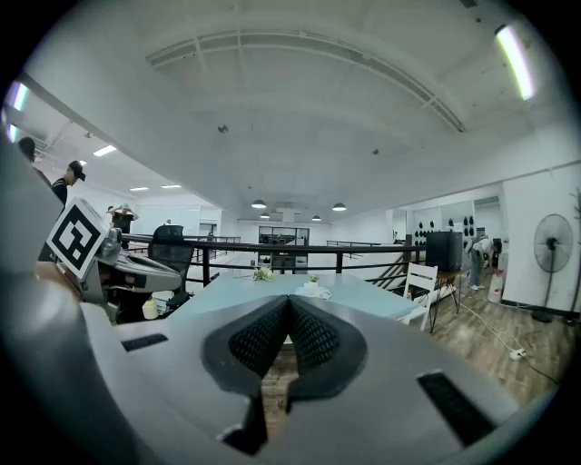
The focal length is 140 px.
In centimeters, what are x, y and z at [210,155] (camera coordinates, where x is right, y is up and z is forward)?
(-217.1, 197.9, 307.2)

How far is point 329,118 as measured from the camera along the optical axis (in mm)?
2280

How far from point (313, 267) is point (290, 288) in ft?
1.853

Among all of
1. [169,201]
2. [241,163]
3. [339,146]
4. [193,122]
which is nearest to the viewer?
[193,122]

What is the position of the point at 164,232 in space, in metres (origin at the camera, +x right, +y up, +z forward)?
(-1.158, -0.027, 0.986)

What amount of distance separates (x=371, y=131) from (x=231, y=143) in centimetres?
338.5

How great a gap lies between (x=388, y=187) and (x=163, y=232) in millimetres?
5039

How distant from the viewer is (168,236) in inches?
38.97

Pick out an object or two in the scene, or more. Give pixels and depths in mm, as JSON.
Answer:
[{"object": "pack", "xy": [314, 291], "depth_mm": 713}]

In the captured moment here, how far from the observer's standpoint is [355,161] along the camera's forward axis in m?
3.587

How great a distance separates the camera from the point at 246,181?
494.9cm

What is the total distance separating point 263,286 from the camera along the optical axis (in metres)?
0.859

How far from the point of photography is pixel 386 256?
314.8 centimetres

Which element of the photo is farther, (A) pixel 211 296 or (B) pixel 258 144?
(B) pixel 258 144

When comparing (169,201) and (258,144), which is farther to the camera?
(169,201)

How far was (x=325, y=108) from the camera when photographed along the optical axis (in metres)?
2.050

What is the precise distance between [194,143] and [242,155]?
1.404m

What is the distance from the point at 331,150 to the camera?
3.263 m
